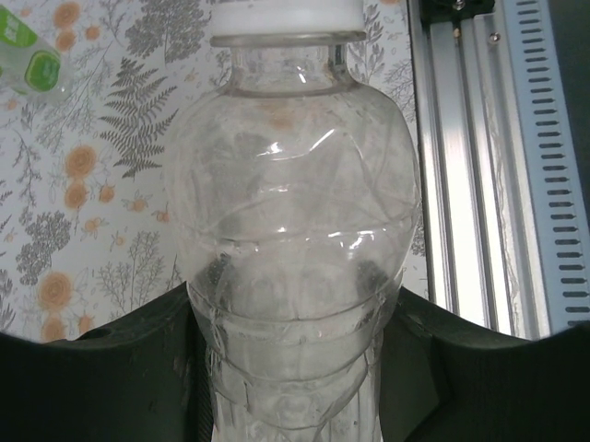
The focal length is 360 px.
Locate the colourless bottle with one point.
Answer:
(295, 212)

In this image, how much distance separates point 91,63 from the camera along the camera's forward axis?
1.452 ft

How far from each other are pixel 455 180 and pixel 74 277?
398 millimetres

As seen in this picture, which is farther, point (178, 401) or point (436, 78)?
point (436, 78)

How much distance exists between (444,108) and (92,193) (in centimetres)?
38.3

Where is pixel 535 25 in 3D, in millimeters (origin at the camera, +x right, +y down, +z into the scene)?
(239, -193, 351)

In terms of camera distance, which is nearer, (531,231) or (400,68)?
(531,231)

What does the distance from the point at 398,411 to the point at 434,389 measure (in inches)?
1.15

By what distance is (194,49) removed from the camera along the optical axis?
1.375 feet

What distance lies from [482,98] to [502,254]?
0.151m

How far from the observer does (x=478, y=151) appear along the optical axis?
335 mm

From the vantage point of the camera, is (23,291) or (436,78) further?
(23,291)

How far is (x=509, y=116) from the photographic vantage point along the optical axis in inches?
13.24

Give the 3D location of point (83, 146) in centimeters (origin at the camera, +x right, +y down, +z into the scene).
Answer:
(-24.2, -8.7, 41.6)

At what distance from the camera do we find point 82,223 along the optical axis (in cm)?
39.4

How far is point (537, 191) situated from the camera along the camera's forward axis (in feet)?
1.041

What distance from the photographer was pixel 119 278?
371mm

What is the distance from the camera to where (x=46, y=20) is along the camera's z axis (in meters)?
0.473
